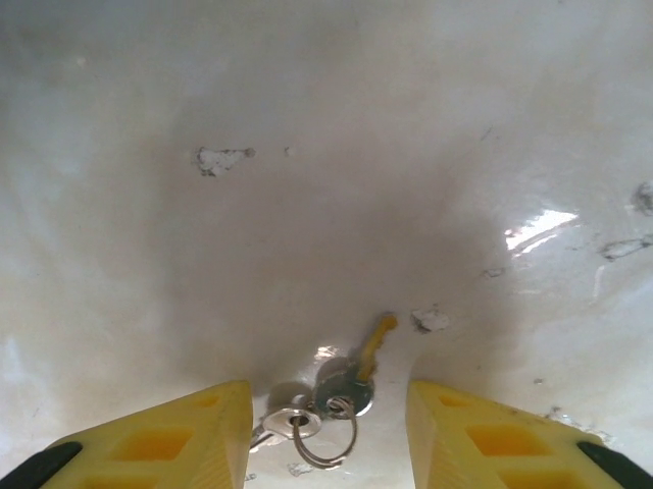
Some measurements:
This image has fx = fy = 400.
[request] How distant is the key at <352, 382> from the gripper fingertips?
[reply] About 0.3 inches.
